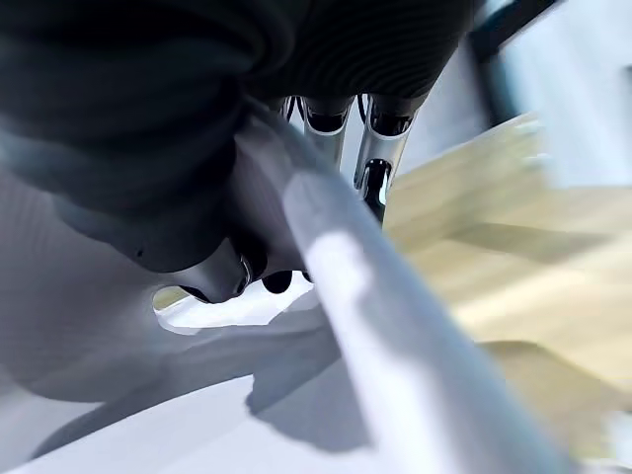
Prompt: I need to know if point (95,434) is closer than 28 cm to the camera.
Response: yes

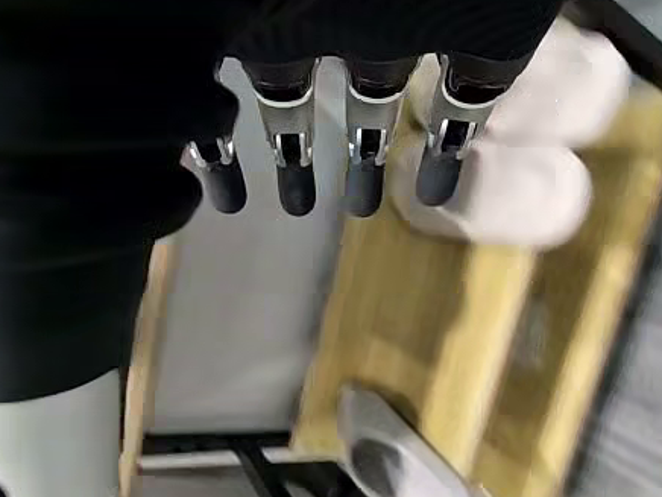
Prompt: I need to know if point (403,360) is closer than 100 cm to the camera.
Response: yes

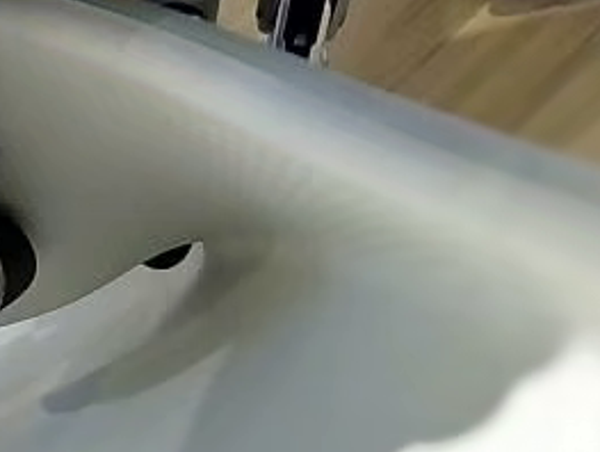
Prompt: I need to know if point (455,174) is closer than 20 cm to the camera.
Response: yes

